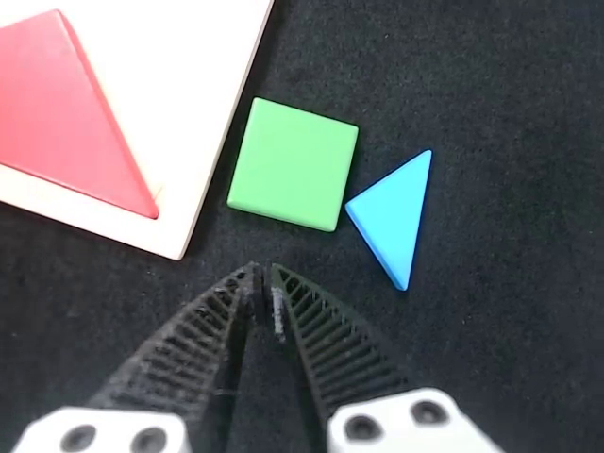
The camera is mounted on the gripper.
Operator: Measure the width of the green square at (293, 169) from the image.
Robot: about 4 cm
